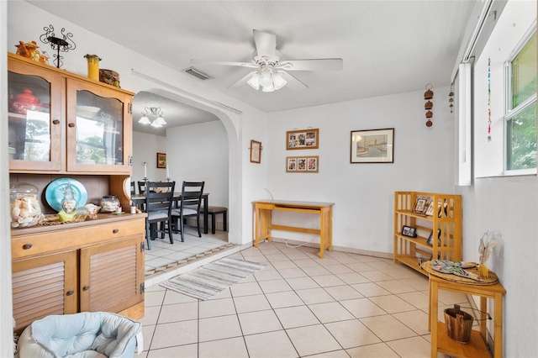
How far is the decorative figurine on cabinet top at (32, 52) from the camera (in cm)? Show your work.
Opposite edges: (15, 46), (48, 57)
True span ≈ 20.6 cm
Apparent span = √((48 - 15)² + (57 - 46)²) = 35 px
Focal length ≈ 250 px
Depth = focal length · true span / apparent span = 250 · 20.6 / 35 = 147.1 cm
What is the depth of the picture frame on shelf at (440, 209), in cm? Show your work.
Opposite edges: (425, 212), (447, 212)
True span ≈ 24.9 cm
Apparent span = 447 - 425 = 22 px
Depth = focal length · true span / apparent span = 250 · 24.9 / 22 = 283.0 cm
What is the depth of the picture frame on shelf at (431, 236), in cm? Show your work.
Opposite edges: (426, 242), (441, 230)
True span ≈ 22.0 cm
Apparent span = √((441 - 426)² + (242 - 230)²) = 19 px
Depth = focal length · true span / apparent span = 250 · 22.0 / 19 = 289.5 cm
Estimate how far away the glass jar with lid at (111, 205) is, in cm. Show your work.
Opposite edges: (100, 204), (120, 204)
True span ≈ 15.5 cm
Apparent span = 120 - 100 = 20 px
Depth = focal length · true span / apparent span = 250 · 15.5 / 20 = 193.8 cm
